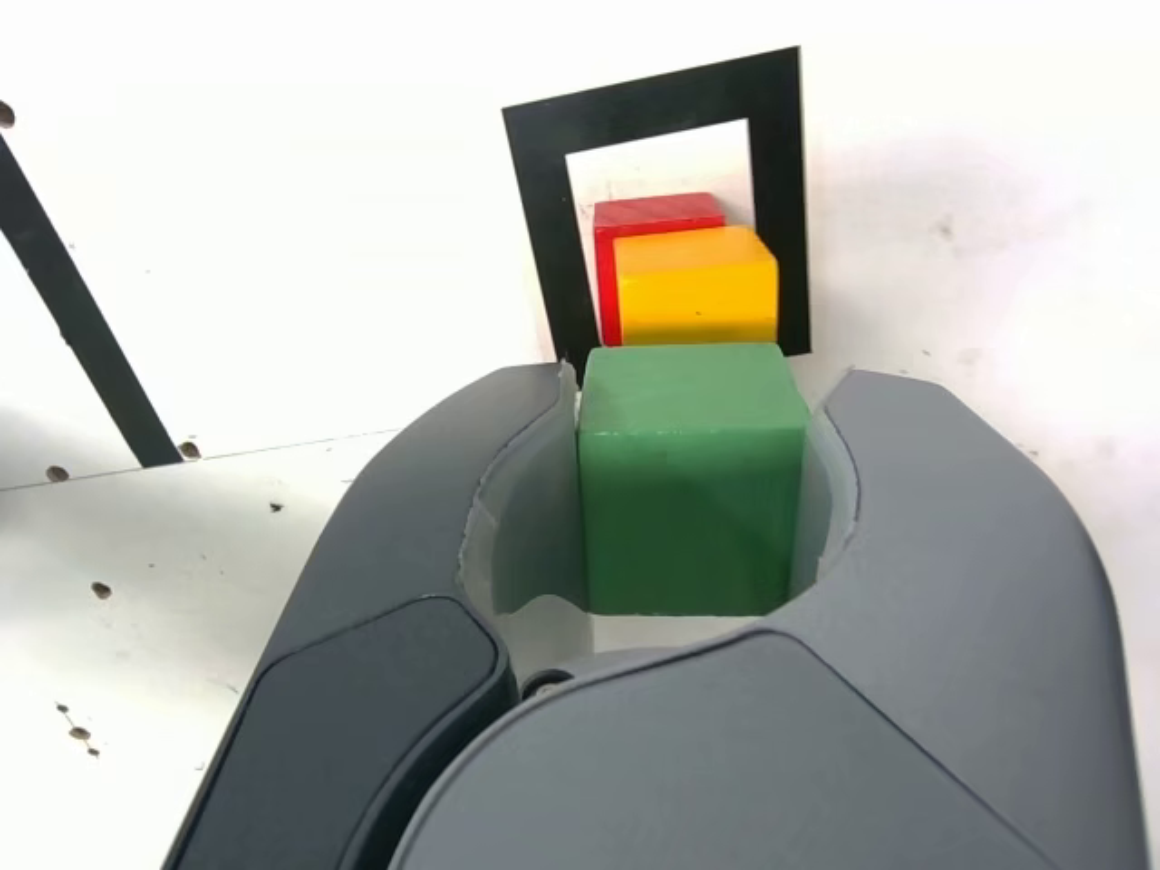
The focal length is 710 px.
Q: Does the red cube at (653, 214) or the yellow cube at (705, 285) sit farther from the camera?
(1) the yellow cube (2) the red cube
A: 2
